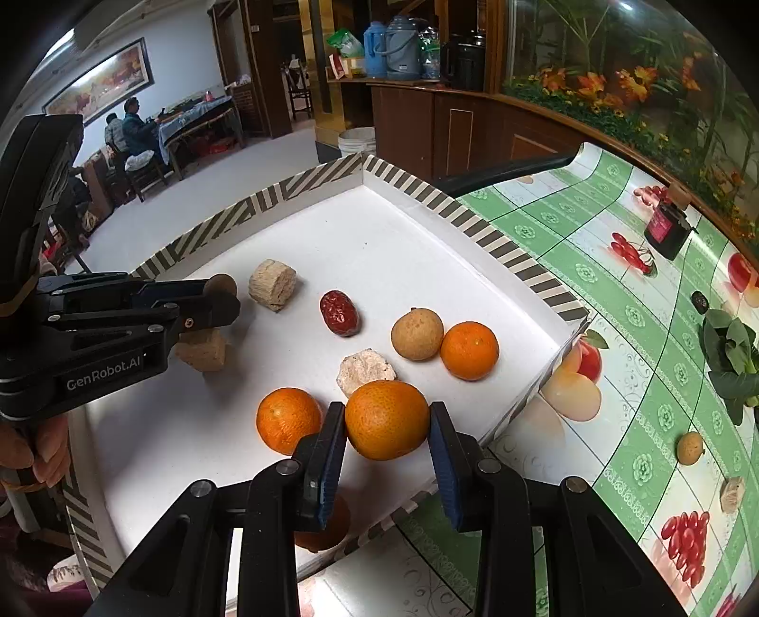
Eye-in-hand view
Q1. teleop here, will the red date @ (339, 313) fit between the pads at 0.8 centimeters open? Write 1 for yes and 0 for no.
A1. 0

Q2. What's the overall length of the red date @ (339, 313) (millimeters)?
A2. 29 millimeters

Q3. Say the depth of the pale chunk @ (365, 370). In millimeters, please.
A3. 142 millimeters

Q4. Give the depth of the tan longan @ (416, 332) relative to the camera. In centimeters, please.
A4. 14.5 centimeters

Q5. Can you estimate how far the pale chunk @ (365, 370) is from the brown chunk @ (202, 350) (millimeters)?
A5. 93 millimeters

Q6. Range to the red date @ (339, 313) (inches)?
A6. 6.3 inches

